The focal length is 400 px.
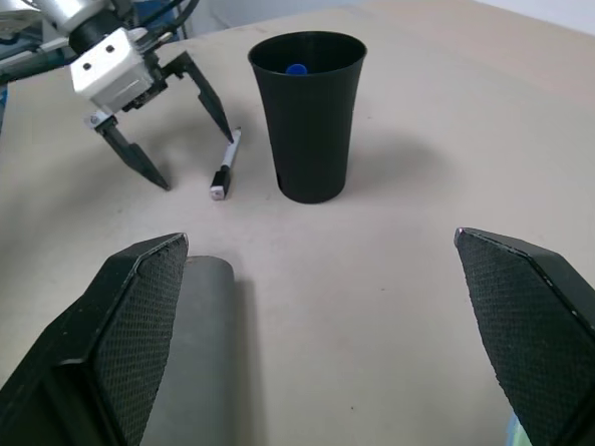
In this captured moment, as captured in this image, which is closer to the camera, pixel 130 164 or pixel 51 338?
pixel 51 338

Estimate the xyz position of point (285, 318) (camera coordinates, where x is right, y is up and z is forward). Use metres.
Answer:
(-0.008, -0.060, 0.250)

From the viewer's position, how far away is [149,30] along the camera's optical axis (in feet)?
0.955

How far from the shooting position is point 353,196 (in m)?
0.334

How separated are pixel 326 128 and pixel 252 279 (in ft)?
0.388

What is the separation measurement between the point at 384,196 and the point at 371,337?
0.436 feet

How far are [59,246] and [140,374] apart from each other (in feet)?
0.983

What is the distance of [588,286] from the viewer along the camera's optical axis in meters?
0.069

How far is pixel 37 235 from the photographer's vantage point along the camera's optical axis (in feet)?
1.085

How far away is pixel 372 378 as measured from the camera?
0.714 feet

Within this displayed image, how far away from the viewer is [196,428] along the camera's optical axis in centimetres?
19.1

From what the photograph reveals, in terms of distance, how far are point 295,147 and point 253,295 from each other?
11.2 centimetres

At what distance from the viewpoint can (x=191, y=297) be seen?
24.2 cm

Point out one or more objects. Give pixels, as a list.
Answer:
- blue-capped marker (296, 71)

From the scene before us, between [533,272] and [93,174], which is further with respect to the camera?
[93,174]

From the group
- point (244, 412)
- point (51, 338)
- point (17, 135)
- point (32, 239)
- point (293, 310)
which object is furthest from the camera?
point (17, 135)

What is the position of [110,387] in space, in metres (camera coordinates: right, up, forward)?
(-0.029, -0.025, 0.060)

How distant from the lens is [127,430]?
6.5 centimetres
